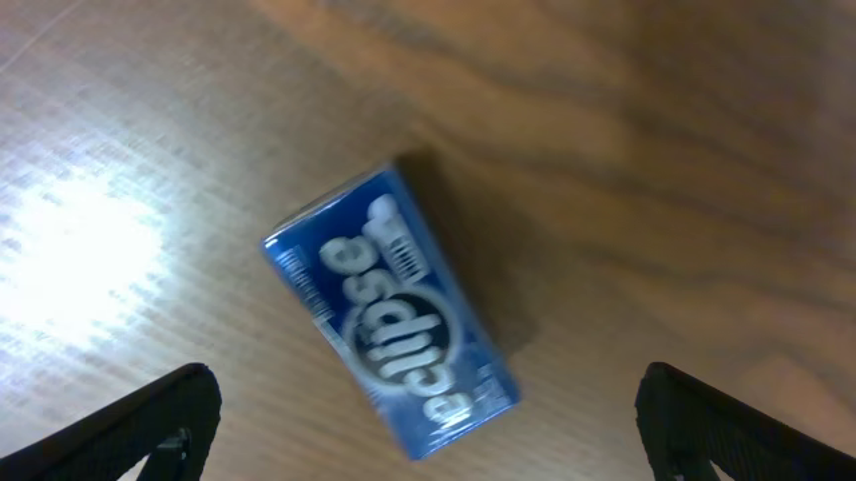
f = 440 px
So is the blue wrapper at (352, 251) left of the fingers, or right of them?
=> left
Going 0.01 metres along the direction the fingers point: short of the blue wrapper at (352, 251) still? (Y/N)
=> Y
